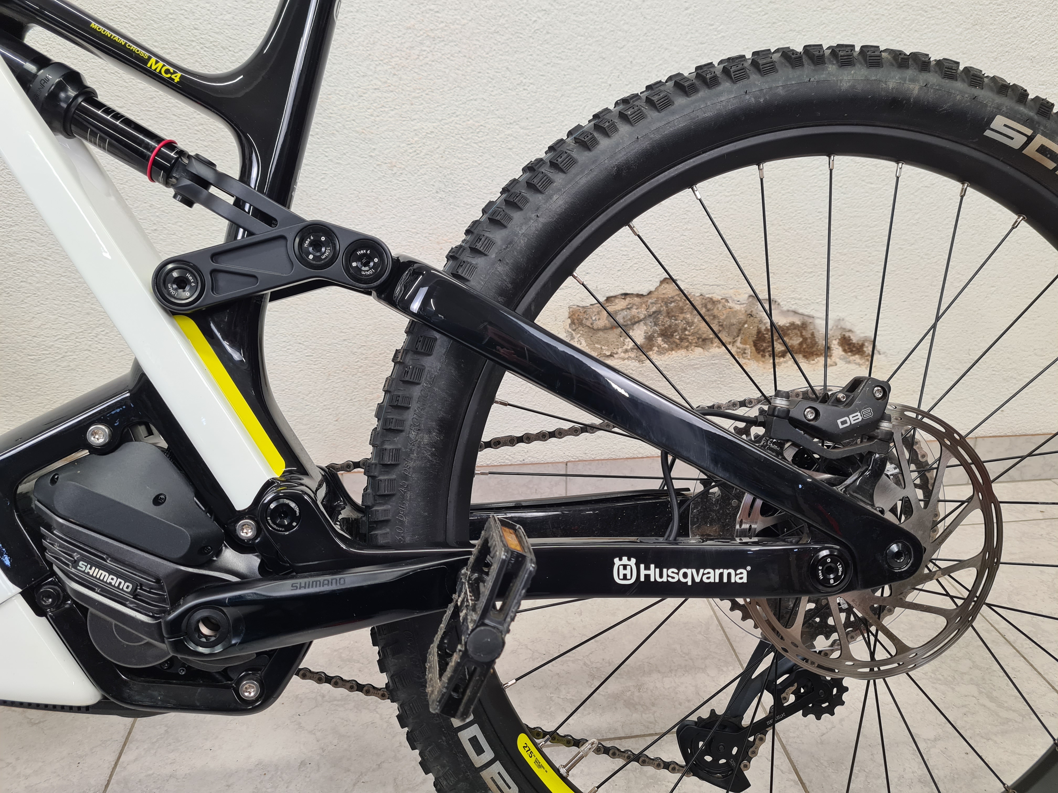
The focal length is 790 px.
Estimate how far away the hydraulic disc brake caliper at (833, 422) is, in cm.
54.4
